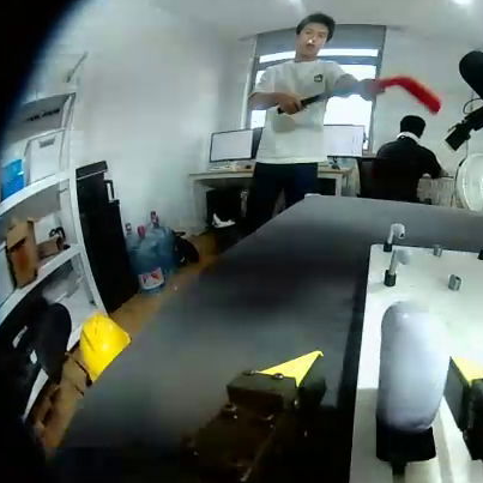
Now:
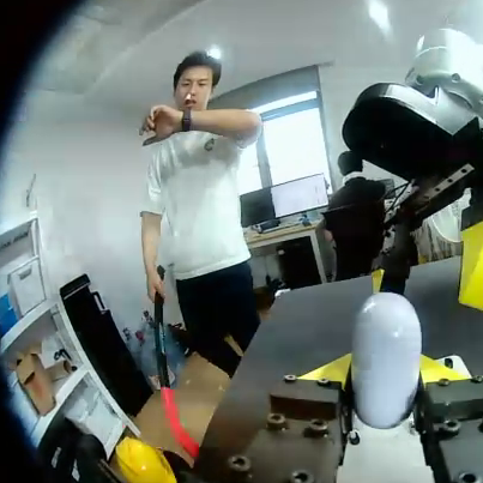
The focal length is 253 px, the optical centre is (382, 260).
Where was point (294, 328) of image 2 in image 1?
[324, 214]
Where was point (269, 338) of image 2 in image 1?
[296, 216]
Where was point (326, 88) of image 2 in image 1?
[389, 50]
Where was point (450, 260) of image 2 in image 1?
[478, 212]
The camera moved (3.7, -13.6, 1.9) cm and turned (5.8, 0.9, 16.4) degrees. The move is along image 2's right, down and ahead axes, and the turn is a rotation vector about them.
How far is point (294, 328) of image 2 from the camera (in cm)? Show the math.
Match in image 1: (324, 214)
Lens distortion: too large to triangulate
Depth ≈ 45.3 cm
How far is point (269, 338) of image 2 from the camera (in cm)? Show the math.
Match in image 1: (296, 216)
Lens distortion: too large to triangulate
Depth ≈ 42.8 cm
